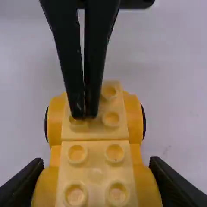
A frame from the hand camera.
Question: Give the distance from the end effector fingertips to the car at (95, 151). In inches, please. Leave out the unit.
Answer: 0.8

